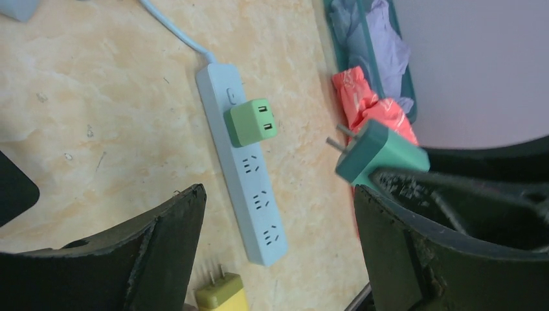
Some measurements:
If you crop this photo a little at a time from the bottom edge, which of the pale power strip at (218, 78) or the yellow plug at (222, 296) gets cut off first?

the yellow plug

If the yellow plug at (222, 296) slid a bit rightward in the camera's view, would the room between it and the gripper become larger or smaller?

smaller

